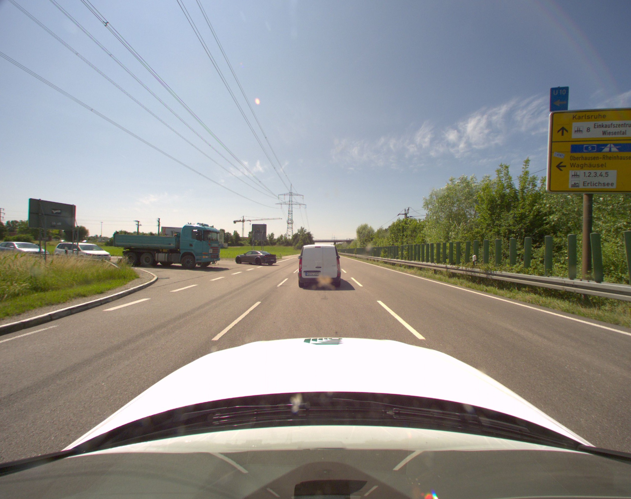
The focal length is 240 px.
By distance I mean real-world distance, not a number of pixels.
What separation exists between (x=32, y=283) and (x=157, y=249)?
12.2 meters

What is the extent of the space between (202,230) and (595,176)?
20.4m

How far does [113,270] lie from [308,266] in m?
9.22

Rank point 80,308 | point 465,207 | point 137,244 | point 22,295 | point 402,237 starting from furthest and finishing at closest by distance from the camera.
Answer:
point 402,237, point 137,244, point 465,207, point 22,295, point 80,308

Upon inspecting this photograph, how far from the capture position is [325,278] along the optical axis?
30.1 feet

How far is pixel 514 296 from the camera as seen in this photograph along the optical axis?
7.46m

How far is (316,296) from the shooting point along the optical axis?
7722mm

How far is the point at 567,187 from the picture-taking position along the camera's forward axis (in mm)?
7296

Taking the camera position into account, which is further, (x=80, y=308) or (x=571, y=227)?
(x=571, y=227)

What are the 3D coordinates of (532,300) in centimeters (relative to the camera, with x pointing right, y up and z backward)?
(612, -147, -681)

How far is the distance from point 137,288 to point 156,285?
5.02ft

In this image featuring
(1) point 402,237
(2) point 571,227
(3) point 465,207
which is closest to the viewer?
(2) point 571,227

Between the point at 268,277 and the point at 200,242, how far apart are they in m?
7.91

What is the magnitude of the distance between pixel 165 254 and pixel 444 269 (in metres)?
19.2

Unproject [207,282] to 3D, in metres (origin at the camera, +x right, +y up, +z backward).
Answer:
(-5.42, -1.65, -11.39)

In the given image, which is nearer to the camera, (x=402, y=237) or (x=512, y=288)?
(x=512, y=288)

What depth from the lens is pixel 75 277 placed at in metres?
8.86

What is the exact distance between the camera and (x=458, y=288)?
9.00 metres

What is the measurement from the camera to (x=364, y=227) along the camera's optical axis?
171 ft

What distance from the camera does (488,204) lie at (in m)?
13.1

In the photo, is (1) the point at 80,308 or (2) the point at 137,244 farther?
(2) the point at 137,244

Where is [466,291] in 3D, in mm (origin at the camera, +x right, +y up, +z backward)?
(5165, -1515, -8299)

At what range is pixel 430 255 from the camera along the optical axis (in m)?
14.5
